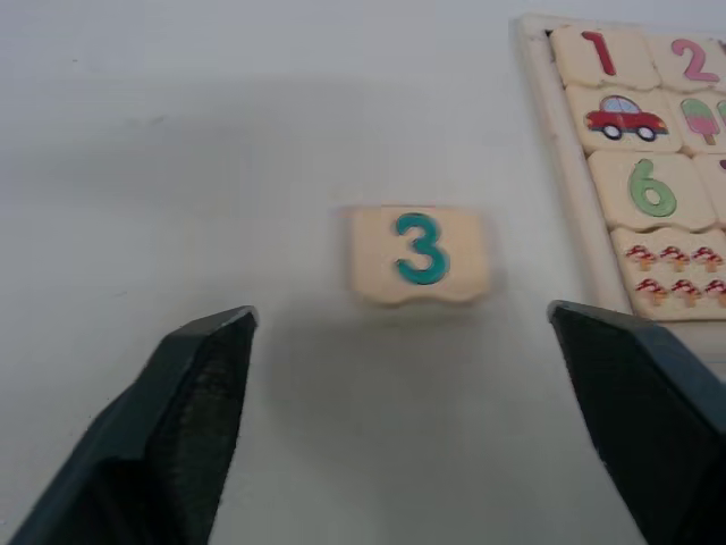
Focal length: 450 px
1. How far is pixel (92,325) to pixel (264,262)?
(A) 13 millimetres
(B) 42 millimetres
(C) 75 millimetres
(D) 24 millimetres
(B)
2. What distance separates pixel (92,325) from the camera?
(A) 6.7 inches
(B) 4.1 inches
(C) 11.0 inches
(B)
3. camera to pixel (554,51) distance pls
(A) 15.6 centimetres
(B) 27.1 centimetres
(A)
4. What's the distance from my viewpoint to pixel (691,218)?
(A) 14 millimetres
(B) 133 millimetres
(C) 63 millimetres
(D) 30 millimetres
(B)
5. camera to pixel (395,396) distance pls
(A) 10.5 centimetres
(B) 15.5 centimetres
(A)
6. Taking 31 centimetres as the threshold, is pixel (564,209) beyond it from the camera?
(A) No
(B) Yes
(A)
